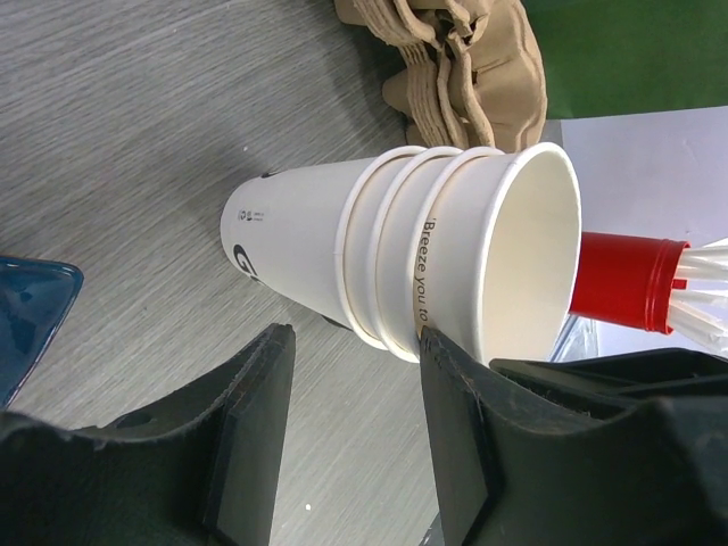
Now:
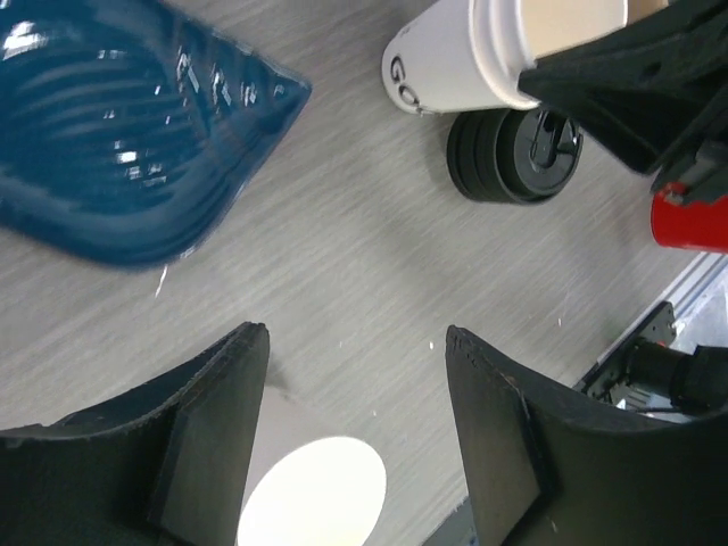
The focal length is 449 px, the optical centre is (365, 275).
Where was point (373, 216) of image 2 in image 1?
hidden
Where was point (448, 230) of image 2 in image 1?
[319, 370]
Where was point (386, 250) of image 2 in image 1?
hidden
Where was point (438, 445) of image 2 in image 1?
out of view
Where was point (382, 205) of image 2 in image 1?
hidden
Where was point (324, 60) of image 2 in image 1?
[112, 202]
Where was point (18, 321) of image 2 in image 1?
out of view
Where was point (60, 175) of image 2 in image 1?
out of view
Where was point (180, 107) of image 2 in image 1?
out of view
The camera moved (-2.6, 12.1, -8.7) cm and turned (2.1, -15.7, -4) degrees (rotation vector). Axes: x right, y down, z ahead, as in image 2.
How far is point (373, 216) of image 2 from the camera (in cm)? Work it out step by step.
In image 1: hidden, so can't triangulate
Estimated depth ≈ 36.1 cm
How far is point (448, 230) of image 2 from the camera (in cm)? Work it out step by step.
In image 1: (319, 370)
Lens distortion: small
Without the rotation = (319, 370) rotated by (-2.1, 15.7, 4) degrees = (436, 389)
Parallax in y = 389 − 230 = 159 px
Pixels from centre = 389 − 275 = 114 px
Depth = (focal length × move down − pixels from centre × move ahead) ÷ parallax = (449 × 12.1 − 114 × (-8.7)) ÷ 159 = (5432.9 − (-991.8)) ÷ 159 = 6424.7 ÷ 159 = 40.4 cm
